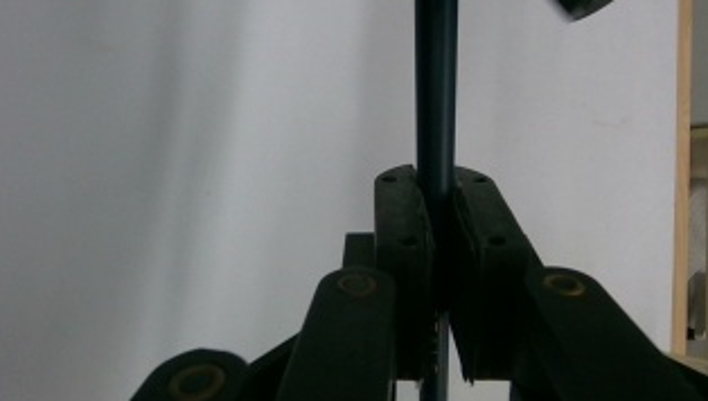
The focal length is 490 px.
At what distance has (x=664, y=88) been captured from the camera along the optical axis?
39.0cm

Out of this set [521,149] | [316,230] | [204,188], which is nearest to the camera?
[204,188]

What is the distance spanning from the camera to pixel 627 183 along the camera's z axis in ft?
1.14

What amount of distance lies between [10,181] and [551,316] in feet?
0.45

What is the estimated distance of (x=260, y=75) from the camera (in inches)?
6.90

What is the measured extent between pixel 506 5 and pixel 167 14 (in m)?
0.18

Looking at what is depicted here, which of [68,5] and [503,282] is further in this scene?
[68,5]

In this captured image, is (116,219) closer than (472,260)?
No

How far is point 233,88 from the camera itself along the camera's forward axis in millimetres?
169

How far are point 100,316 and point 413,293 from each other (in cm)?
10.8

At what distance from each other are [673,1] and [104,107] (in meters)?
0.47

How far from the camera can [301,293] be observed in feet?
0.60

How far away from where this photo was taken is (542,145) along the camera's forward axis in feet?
0.92

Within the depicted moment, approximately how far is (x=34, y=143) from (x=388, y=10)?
5.65 inches

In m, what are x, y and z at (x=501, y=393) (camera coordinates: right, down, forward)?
(0.077, 0.100, 0.253)

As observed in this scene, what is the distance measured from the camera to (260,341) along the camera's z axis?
0.17 m

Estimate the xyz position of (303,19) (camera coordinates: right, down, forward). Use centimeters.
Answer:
(-1.9, -7.0, 18.6)

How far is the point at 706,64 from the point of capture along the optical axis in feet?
4.17

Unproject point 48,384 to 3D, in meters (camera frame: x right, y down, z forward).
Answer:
(-0.081, 0.049, 0.138)

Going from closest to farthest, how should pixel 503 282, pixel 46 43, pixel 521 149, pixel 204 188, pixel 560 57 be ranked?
pixel 503 282
pixel 46 43
pixel 204 188
pixel 521 149
pixel 560 57

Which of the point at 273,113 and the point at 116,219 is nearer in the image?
the point at 116,219

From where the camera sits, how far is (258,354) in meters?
0.17

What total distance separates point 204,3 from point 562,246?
0.24m
